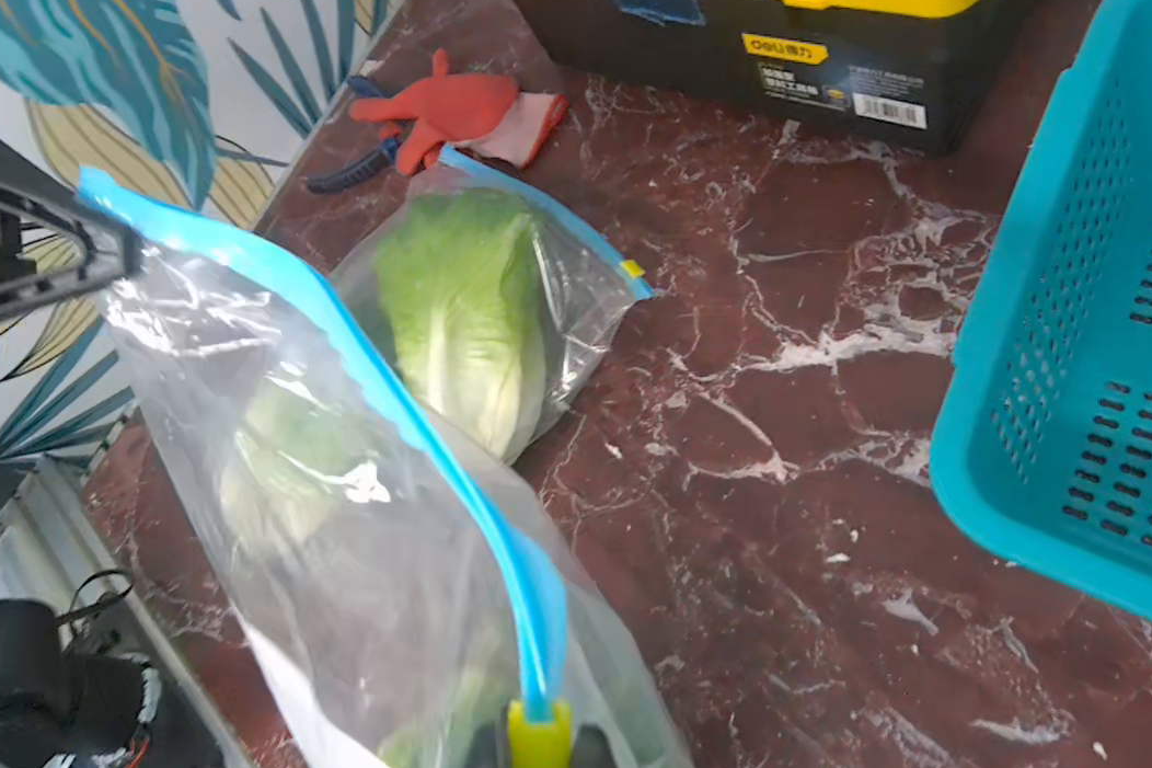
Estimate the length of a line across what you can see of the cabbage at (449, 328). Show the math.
Real size ≈ 9.9 cm
Endpoints: (391, 335), (545, 319)
Size in the image = √((545 - 391)² + (335 - 319)²) = 155 px
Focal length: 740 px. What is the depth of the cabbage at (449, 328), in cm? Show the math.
Depth = focal length · real size / size in the image = 740 · 9.9 / 155 = 47.3 cm
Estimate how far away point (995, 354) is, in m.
0.297
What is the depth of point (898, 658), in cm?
36.2
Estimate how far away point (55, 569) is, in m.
0.684
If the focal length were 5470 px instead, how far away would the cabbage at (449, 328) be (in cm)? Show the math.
Depth = focal length · real size / size in the image = 5470 · 9.9 / 155 = 349.4 cm
